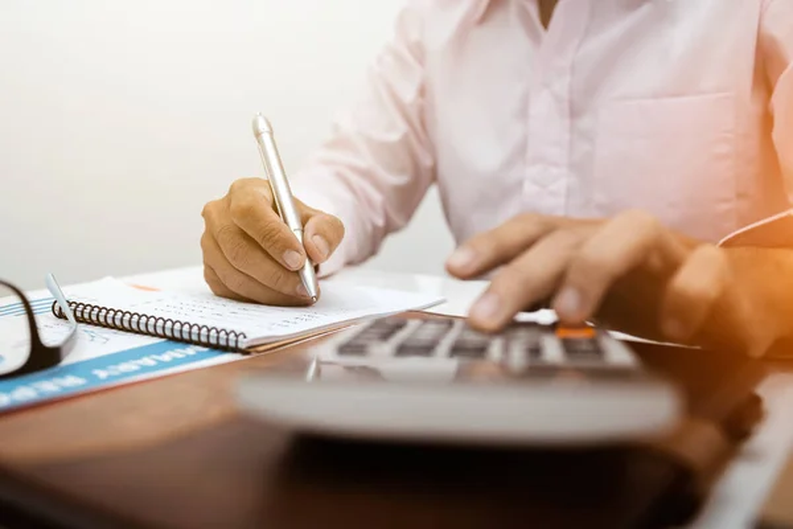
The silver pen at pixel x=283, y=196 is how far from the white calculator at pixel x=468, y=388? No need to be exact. Roughly 35 centimeters
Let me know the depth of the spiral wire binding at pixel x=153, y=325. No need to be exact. Roughly 57 centimeters
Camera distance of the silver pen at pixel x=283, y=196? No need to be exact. Roughly 69 centimeters
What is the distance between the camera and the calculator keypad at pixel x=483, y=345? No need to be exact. Roughly 43 centimeters
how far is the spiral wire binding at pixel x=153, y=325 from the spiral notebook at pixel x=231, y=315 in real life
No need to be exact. Roughly 6 centimeters
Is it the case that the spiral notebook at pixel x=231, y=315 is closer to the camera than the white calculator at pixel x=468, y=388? No
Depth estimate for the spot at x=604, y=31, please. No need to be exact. Roughly 84 centimeters
